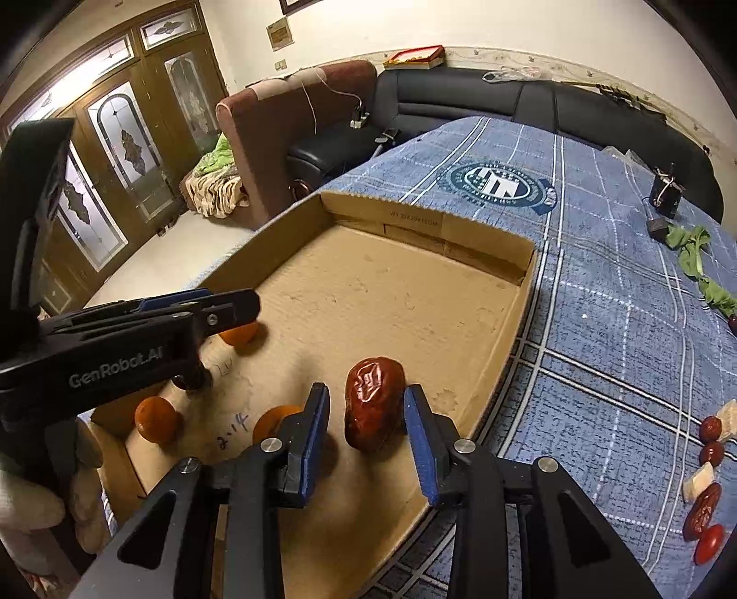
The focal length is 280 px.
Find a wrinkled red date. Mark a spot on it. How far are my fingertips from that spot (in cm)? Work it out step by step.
Where the fingertips would meet: pixel (366, 396), depth: about 12.9 cm
Wrinkled red date: pixel (374, 383), depth: about 12.7 cm
Ahead = object depth - fingertip depth = 12.7 - 12.9 = -0.2 cm
Right of the fingertips: about 0.4 cm
Down from the fingertips: about -0.6 cm
Total distance = sqrt(ahead^2 + right^2 + down^2) = sqrt((-0.2)^2 + 0.4^2 + (-0.6)^2) = 0.7 cm
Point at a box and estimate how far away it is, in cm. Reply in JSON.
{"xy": [354, 277], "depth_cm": 21.6}
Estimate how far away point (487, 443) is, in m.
0.130
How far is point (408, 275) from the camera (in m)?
0.209
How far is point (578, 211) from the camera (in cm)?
23.7
